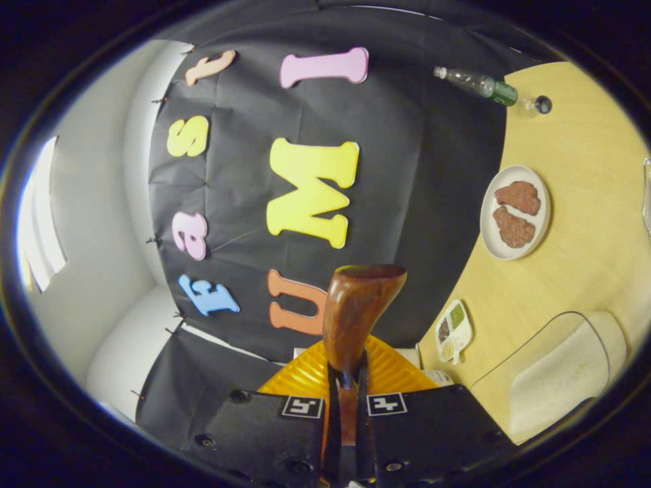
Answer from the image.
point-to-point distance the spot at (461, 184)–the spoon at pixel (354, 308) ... 59.2 cm
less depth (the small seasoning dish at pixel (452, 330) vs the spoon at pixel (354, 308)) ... The spoon
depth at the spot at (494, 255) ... 36.0 cm
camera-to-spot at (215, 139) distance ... 64.5 cm
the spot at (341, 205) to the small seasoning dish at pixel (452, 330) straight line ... 51.7 cm
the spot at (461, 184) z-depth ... 49.6 cm
